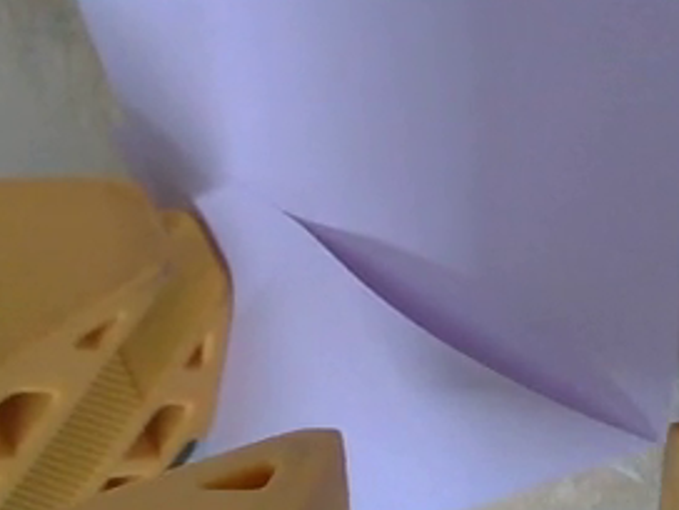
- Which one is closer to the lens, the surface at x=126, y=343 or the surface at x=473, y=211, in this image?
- The surface at x=473, y=211
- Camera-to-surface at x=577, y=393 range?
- 102mm
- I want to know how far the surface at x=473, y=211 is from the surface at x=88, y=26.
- 80mm
